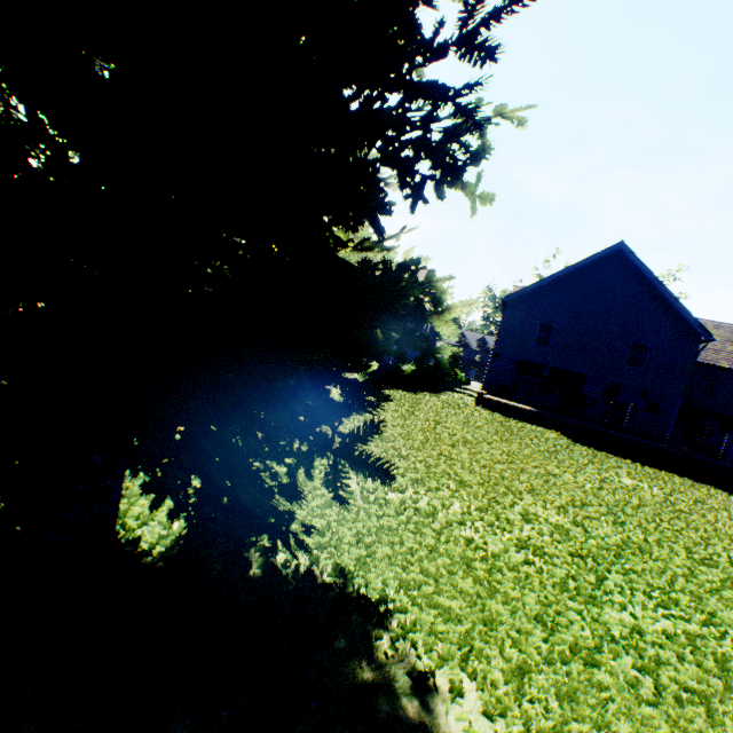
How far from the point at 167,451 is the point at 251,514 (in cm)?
70

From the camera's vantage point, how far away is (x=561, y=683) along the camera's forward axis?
292 centimetres

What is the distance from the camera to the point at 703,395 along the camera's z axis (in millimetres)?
27812

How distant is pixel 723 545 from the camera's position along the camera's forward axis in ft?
25.2

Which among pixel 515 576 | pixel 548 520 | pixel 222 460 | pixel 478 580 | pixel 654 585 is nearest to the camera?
pixel 222 460

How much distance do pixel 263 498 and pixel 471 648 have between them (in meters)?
2.58

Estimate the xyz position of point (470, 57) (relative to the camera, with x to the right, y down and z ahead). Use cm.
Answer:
(45, -134, 160)

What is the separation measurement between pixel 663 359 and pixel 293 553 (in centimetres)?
2494

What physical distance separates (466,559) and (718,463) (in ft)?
67.5

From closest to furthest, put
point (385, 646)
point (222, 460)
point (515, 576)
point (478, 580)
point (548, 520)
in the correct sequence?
1. point (222, 460)
2. point (385, 646)
3. point (478, 580)
4. point (515, 576)
5. point (548, 520)

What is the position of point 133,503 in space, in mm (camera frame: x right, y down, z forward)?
(-2438, 1432, 3834)

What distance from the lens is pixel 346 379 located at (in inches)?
119

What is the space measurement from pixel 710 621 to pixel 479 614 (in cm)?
338

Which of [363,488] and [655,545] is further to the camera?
[655,545]

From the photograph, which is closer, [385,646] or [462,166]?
[462,166]

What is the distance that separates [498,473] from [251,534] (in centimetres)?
630

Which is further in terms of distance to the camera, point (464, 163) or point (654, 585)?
point (654, 585)

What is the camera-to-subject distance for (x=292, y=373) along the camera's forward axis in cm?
162

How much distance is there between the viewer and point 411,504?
5617 mm

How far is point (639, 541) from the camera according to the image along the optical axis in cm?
656

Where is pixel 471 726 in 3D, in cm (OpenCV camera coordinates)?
(68, 233, 237)

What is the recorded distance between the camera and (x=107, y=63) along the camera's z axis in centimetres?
132

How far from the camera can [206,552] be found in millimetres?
3318
